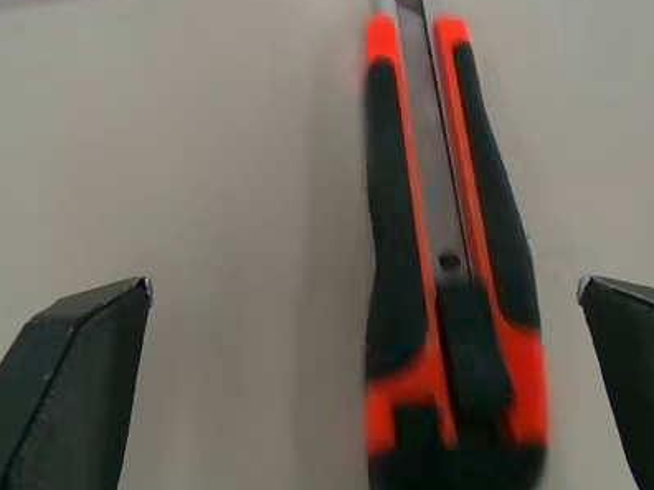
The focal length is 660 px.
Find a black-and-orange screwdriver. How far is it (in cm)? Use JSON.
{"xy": [456, 380], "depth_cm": 13.1}
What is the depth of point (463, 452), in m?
0.127
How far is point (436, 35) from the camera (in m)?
0.183
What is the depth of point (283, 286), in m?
0.153
